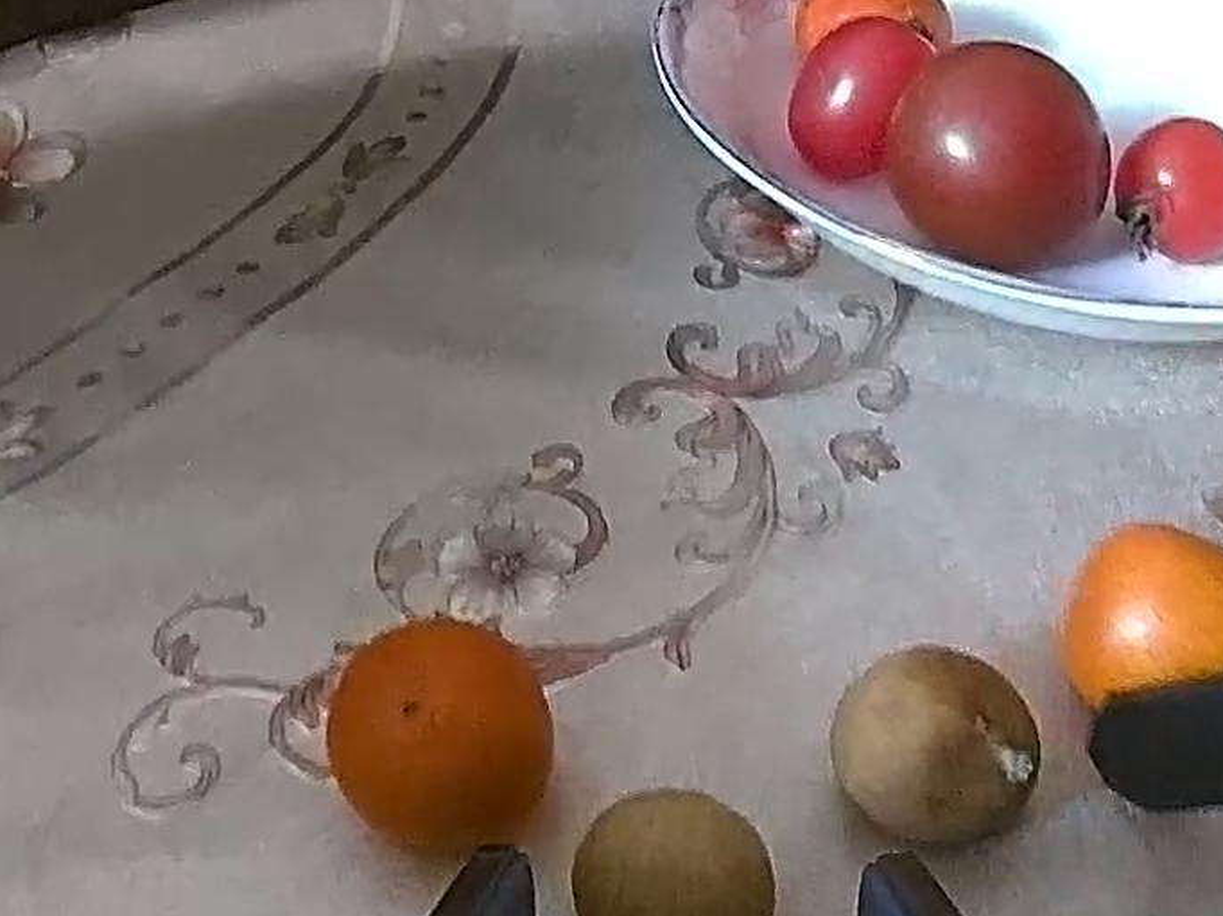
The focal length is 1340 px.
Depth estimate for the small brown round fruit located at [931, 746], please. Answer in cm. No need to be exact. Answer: about 17 cm
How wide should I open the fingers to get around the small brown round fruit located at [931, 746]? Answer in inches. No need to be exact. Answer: about 1 in
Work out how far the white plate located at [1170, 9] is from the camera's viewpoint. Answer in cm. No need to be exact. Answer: about 31 cm
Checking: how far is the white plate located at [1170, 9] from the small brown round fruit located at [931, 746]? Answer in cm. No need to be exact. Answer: about 23 cm
